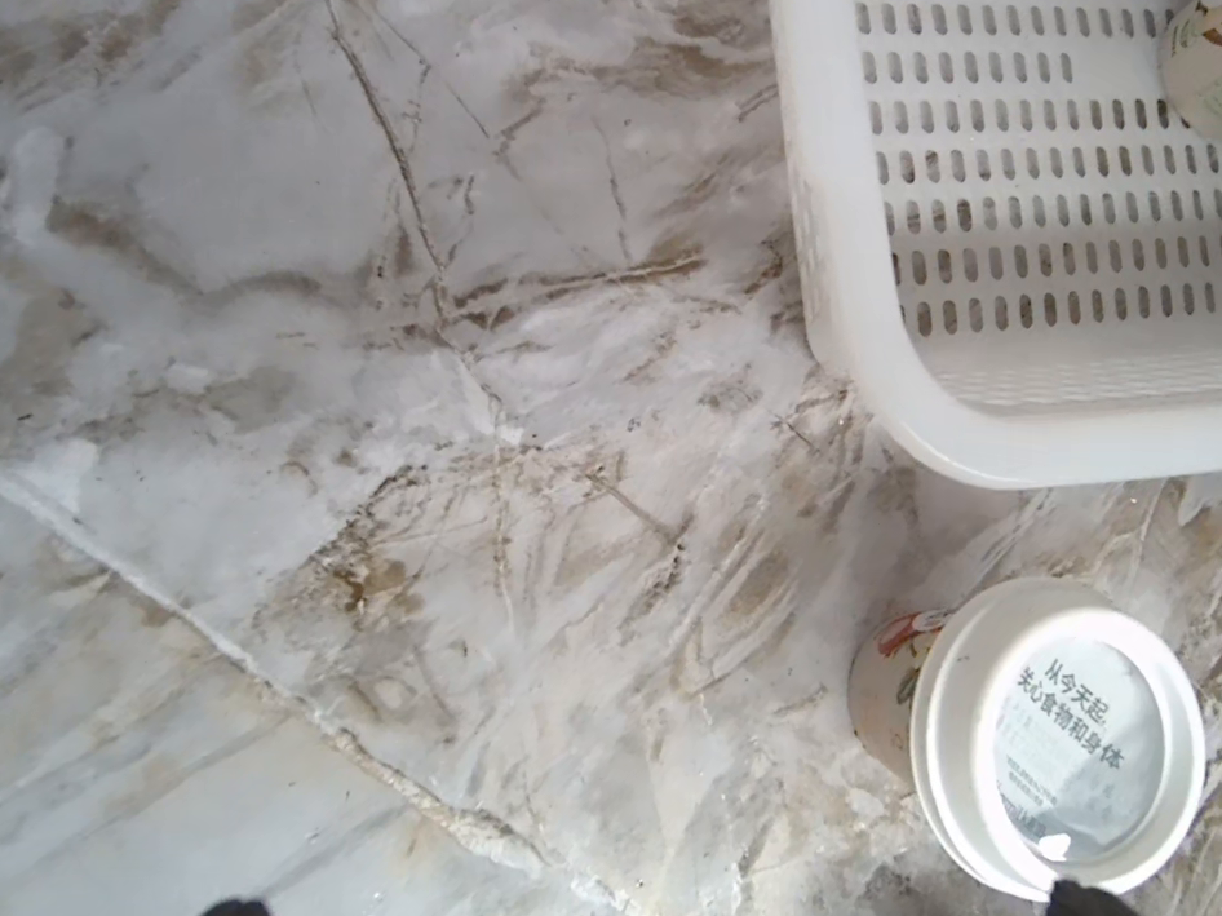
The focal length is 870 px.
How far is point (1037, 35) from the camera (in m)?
0.298
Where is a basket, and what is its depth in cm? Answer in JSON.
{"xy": [1094, 299], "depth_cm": 29.8}
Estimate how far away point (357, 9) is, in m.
0.252
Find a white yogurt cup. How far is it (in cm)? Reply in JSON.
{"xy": [1052, 751], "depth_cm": 20.7}
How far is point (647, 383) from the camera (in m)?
0.264
